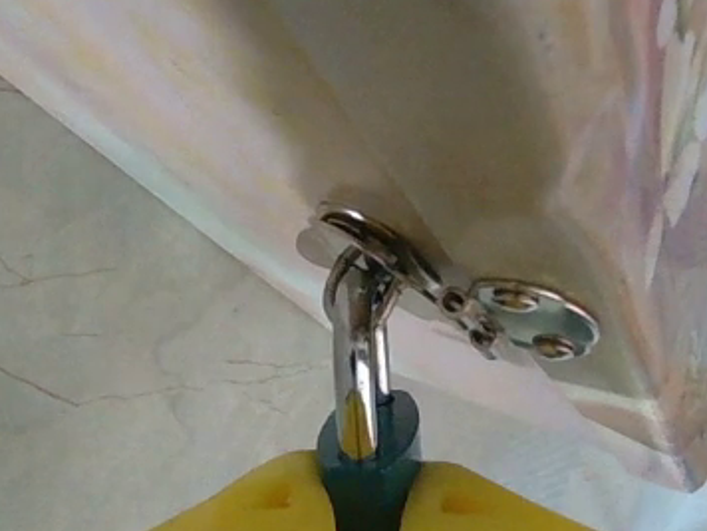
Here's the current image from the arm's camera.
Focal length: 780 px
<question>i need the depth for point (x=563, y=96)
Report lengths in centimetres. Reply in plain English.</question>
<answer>Point (x=563, y=96) has a depth from the camera of 5.9 centimetres.</answer>
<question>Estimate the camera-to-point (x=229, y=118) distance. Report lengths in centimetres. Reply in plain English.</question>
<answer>The z-distance from the camera to point (x=229, y=118) is 8.4 centimetres.</answer>
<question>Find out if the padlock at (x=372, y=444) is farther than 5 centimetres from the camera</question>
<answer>Yes.</answer>
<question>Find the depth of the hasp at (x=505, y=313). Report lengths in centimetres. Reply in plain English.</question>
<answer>The hasp at (x=505, y=313) sits 8.3 centimetres from the camera.</answer>
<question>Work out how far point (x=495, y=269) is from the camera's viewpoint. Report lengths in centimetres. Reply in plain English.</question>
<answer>The z-distance from the camera to point (x=495, y=269) is 8.2 centimetres.</answer>
